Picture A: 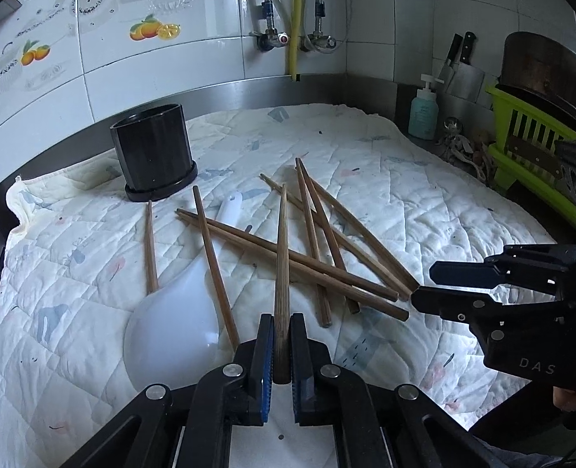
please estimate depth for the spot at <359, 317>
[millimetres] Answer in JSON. {"value_mm": 159}
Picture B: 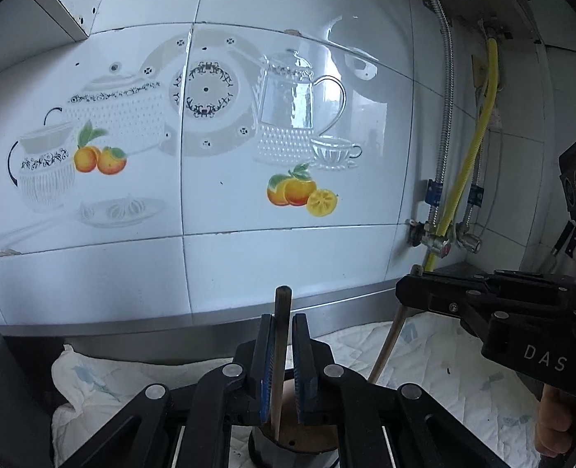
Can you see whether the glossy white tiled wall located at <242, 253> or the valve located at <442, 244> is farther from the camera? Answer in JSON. {"value": "valve"}
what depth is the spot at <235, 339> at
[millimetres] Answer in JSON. {"value_mm": 308}
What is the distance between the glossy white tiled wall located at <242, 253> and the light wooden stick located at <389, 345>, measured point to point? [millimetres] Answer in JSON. {"value_mm": 201}
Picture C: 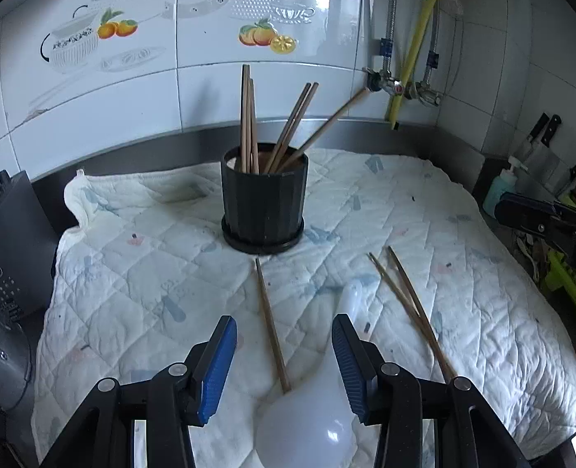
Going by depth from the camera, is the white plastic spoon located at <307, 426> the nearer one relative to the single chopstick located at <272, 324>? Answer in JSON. {"value": true}
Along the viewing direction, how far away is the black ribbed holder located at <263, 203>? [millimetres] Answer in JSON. {"value_mm": 272}
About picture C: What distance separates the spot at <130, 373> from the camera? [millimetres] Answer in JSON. {"value_mm": 176}
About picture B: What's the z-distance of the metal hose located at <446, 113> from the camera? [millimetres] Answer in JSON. {"value_mm": 307}
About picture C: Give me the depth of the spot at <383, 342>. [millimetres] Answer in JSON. {"value_mm": 225}
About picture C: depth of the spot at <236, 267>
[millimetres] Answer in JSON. {"value_mm": 293}
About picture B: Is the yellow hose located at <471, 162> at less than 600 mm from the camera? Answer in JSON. {"value": true}
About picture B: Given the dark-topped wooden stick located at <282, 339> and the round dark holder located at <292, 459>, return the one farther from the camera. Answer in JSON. {"value": "round dark holder"}
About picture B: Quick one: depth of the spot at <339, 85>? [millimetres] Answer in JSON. {"value_mm": 278}
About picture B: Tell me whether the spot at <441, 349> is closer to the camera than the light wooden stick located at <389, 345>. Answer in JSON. {"value": false}
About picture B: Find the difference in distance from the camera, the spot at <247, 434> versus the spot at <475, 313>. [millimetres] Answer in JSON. {"value_mm": 158}
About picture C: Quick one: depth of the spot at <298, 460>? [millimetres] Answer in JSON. {"value_mm": 137}
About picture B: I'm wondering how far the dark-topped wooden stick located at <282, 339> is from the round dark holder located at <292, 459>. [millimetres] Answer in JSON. {"value_mm": 142}
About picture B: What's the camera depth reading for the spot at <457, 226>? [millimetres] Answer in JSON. {"value_mm": 438}
